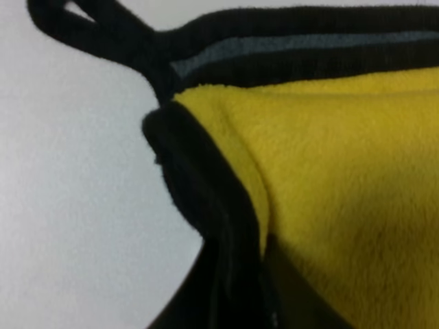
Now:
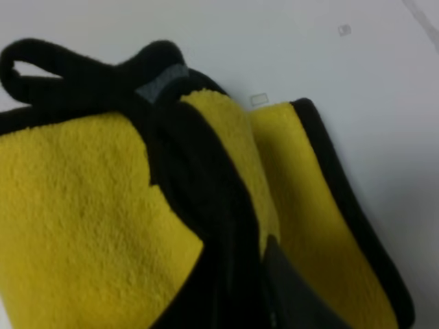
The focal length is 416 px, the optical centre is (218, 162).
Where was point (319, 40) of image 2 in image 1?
out of view
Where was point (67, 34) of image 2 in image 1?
out of view
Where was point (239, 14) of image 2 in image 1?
out of view
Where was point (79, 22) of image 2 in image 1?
out of view
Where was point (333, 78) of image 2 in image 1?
out of view
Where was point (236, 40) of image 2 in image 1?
out of view
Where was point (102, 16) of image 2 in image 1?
out of view
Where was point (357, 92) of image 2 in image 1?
out of view
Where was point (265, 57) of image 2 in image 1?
out of view
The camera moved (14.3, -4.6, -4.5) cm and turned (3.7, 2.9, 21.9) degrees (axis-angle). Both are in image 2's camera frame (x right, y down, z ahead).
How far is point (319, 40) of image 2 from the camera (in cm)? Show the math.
Same point in image 1: out of view, so can't triangulate
Depth ~ 22.2 cm
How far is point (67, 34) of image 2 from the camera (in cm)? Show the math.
Same point in image 1: out of view, so can't triangulate
Depth ~ 21.1 cm
